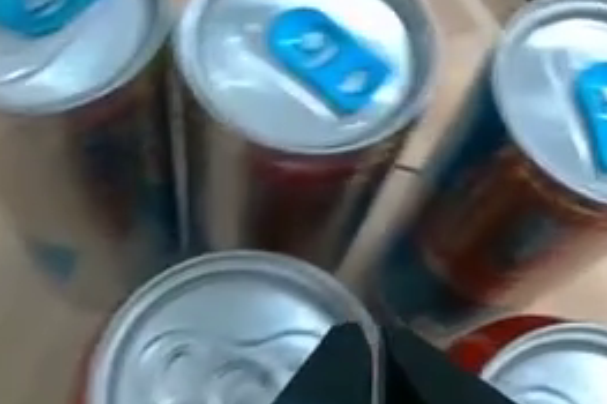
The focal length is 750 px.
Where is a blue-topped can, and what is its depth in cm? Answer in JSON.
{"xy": [308, 49], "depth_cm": 14.9}
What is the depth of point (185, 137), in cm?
17.0
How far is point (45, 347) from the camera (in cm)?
29.2
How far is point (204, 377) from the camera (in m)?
0.136
